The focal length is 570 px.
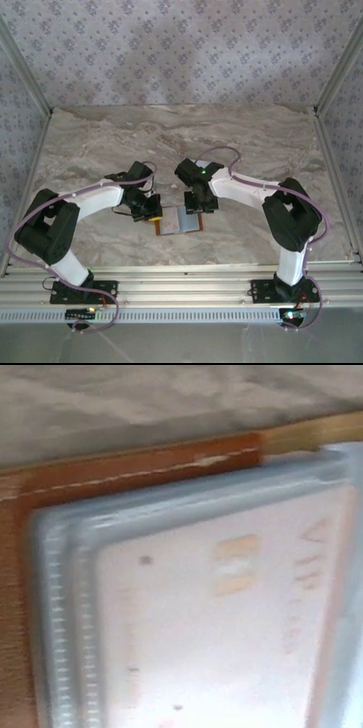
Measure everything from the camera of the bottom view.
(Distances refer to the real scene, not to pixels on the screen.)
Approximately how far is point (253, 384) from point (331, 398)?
0.021m

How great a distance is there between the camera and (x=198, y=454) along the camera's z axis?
9.7 cm

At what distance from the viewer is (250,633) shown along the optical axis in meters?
0.111

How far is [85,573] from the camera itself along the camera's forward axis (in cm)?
8.7

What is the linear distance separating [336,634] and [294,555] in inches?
1.24

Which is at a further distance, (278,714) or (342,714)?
(342,714)

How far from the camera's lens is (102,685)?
9.8 centimetres

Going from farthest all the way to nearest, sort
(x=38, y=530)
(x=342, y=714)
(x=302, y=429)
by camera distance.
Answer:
(x=342, y=714)
(x=302, y=429)
(x=38, y=530)

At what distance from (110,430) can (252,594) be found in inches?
1.58

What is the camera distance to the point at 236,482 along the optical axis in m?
0.097

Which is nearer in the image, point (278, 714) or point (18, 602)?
point (18, 602)

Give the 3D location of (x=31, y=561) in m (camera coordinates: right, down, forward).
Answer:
(-0.023, 0.002, 0.086)

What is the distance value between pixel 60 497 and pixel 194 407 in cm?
2.9

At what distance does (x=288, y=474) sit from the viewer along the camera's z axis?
10.2cm

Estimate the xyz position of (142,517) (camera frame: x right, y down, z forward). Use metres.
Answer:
(-0.006, -0.004, 0.089)

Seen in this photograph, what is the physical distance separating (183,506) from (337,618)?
0.177ft

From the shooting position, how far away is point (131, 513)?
0.088 m

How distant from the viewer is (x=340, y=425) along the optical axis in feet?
0.377

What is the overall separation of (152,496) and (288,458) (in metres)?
0.030

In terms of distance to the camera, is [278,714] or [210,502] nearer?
[210,502]

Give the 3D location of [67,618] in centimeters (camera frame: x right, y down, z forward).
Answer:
(-1.8, 1.2, 9.0)

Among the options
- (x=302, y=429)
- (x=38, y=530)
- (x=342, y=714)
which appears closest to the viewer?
(x=38, y=530)

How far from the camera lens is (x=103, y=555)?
0.287ft
